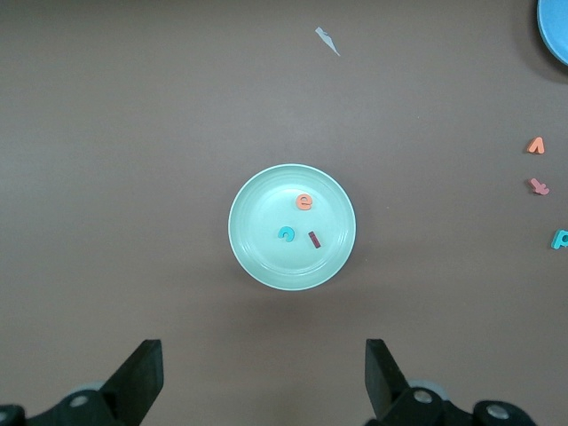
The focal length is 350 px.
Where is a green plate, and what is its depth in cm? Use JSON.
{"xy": [282, 264], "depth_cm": 55.6}
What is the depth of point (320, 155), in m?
0.55
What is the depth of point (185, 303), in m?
0.58
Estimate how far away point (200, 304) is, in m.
0.58
